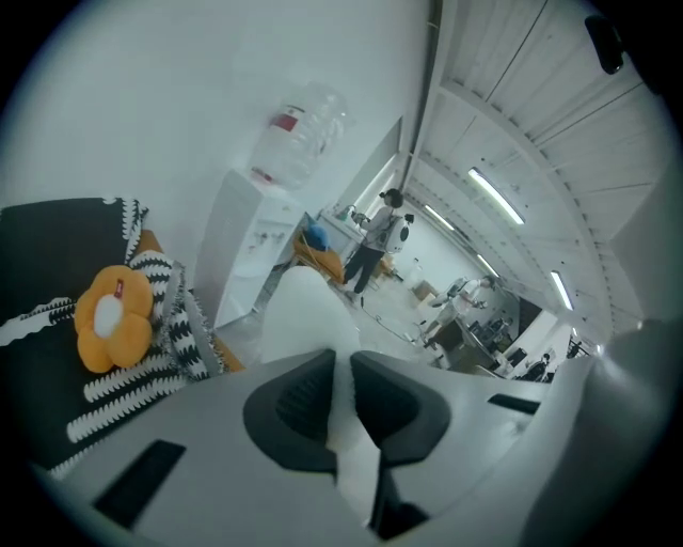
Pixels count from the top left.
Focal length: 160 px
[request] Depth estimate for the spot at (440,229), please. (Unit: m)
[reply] 4.728 metres from the camera.
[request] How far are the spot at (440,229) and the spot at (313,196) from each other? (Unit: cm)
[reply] About 497.0 centimetres.
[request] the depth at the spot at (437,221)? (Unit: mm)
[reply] Maybe 4716 millimetres.
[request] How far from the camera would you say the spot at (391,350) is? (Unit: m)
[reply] 1.852 metres from the camera.
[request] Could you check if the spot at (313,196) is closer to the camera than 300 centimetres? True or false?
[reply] True
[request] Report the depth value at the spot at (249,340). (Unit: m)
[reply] The depth is 0.943 metres.
